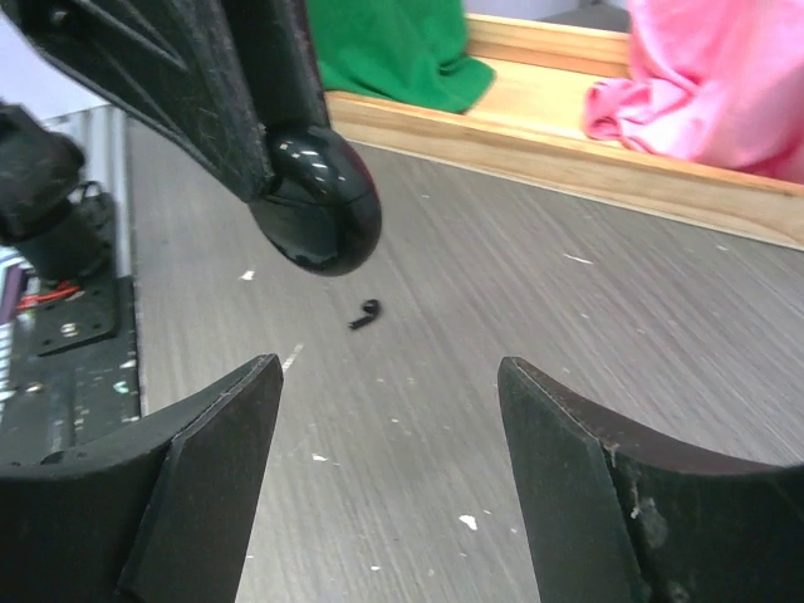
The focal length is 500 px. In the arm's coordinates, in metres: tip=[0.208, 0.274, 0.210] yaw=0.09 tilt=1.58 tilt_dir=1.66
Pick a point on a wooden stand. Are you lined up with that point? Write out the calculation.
Wooden stand: pixel (520, 135)
Where the gripper would land if it went straight down: (407, 545)
Gap right in the image ≈ 0.111 m
Gap up in the image ≈ 0.334 m
Image right, in the arm's axes = (cos(yaw), sin(yaw)) = (cos(0.09), sin(0.09)) = (0.996, 0.090)
Image up, in the arm's axes = (-sin(yaw), cos(yaw)) = (-0.090, 0.996)
Move = gap right * image right + gap up * image up = 0.111 * (0.996, 0.090) + 0.334 * (-0.090, 0.996) = (0.080, 0.343) m
Goal = tip + move = (0.208, 0.274) + (0.080, 0.343) = (0.288, 0.617) m
Length of the move = sqrt(0.080^2 + 0.343^2) = 0.352 m
Lined up (within 0.02 m)? 0.352 >= 0.02, so no
